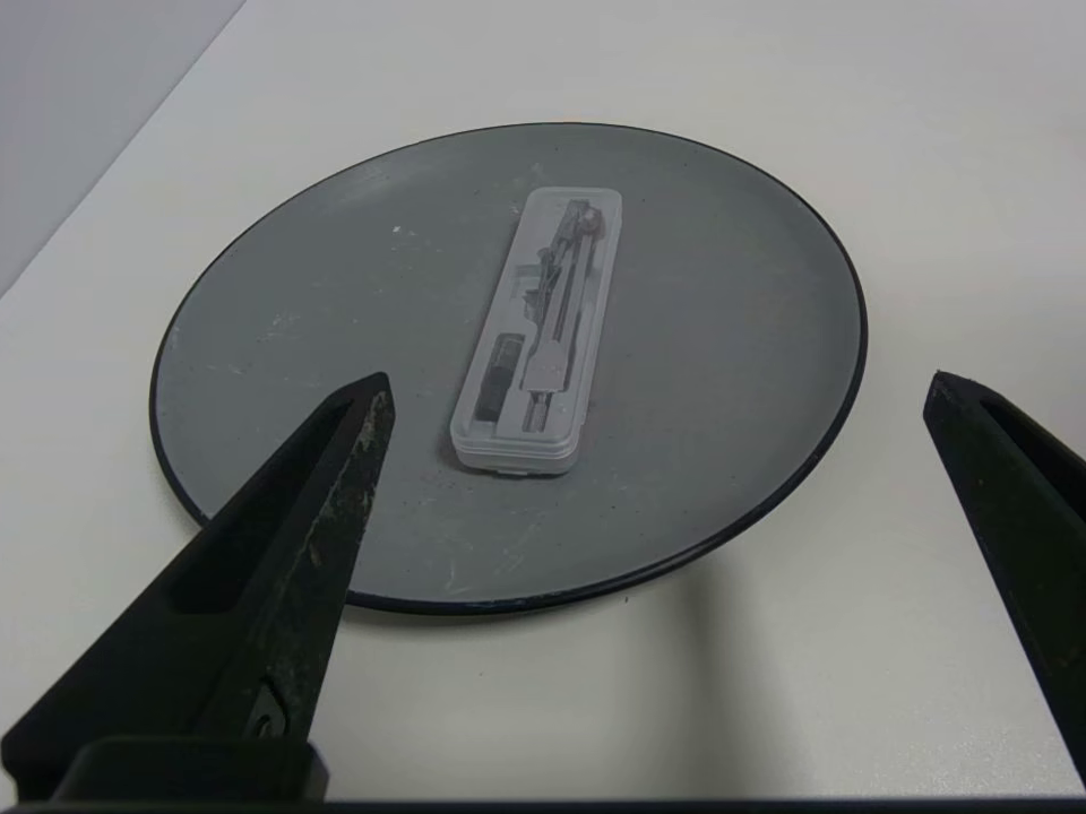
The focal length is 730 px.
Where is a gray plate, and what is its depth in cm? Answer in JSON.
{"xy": [329, 294], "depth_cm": 26.5}
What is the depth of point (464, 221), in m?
0.29
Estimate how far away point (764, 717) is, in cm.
16.8
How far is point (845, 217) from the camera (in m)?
0.29
